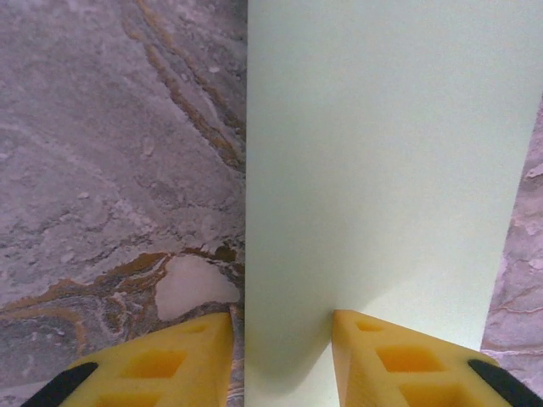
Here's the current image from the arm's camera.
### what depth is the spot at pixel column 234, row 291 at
The spot at pixel column 234, row 291 sits about 90 millimeters away.

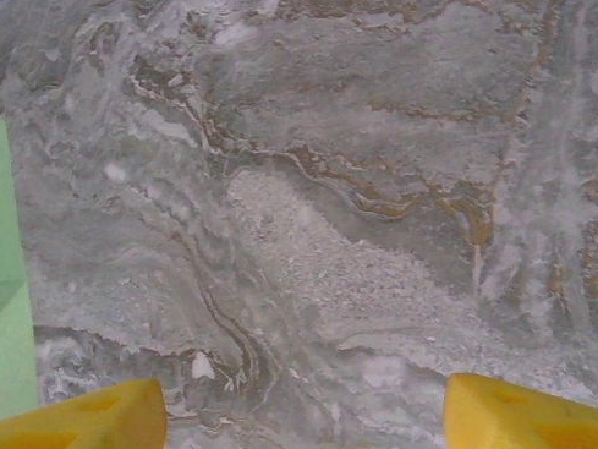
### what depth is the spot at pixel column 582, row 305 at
The spot at pixel column 582, row 305 sits about 184 millimeters away.

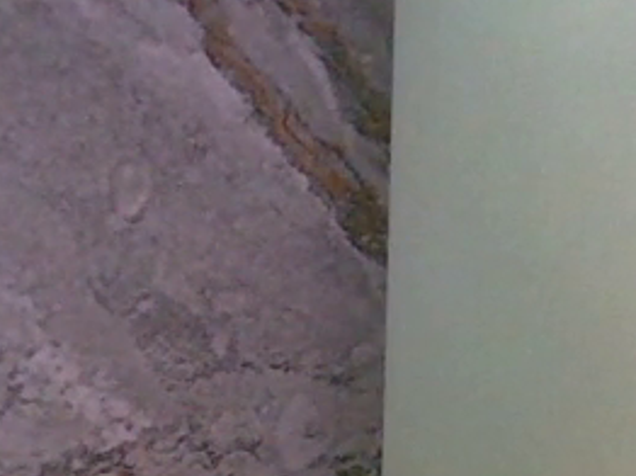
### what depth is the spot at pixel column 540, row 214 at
The spot at pixel column 540, row 214 sits about 76 millimeters away.

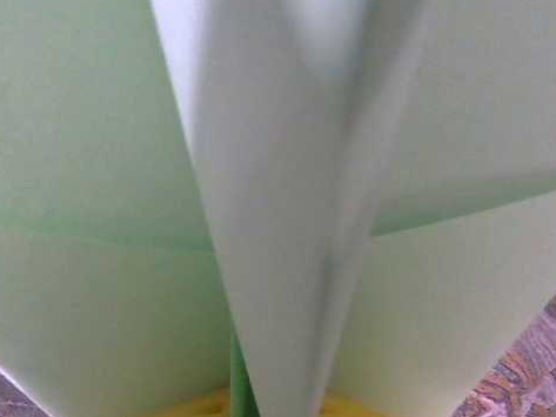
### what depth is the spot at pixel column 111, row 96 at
The spot at pixel column 111, row 96 sits about 68 millimeters away.

